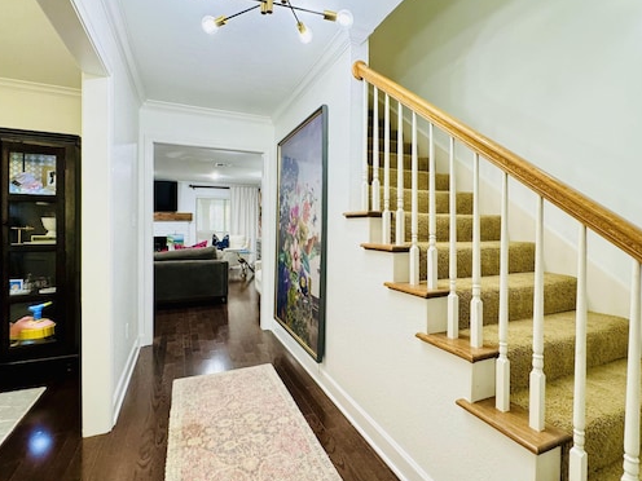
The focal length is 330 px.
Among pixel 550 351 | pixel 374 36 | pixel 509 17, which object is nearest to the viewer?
pixel 550 351

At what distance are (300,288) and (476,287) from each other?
6.03ft

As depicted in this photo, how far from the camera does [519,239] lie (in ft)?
7.53

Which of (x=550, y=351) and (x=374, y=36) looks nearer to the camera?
(x=550, y=351)

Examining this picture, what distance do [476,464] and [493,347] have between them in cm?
44

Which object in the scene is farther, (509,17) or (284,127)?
(284,127)

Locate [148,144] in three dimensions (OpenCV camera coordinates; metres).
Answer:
(-1.71, -0.97, 3.34)

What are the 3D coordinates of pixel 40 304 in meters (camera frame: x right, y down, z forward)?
(-2.22, 0.50, 2.75)

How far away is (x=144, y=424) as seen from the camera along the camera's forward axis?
83.6 inches

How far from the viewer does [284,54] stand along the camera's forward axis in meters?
2.37

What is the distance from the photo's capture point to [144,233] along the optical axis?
11.1ft

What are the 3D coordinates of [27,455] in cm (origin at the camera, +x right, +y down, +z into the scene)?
(-154, 113, 185)

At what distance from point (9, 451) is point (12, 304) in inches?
48.3

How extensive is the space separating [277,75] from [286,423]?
2.56m

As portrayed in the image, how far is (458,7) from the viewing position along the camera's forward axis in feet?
8.39

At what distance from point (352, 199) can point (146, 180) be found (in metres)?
2.32

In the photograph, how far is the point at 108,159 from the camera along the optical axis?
6.36 ft

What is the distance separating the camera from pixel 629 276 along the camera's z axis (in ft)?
5.58

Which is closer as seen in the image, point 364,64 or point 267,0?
point 267,0

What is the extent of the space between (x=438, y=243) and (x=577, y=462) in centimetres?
117

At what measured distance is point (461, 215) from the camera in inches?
88.9

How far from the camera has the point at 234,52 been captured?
234cm

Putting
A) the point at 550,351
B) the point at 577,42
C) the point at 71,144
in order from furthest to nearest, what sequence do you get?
1. the point at 71,144
2. the point at 577,42
3. the point at 550,351
